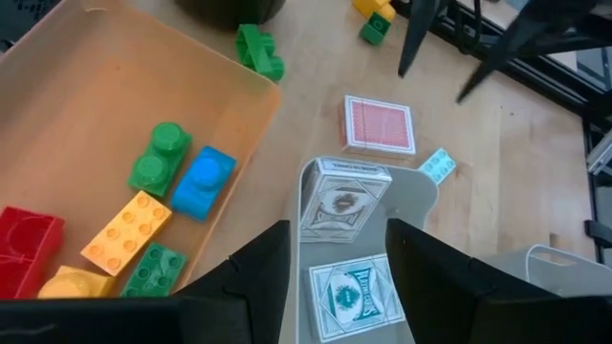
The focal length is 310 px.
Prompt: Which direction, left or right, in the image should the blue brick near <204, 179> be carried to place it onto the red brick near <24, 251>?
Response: left

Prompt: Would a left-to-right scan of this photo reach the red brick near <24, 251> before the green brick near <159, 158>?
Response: yes

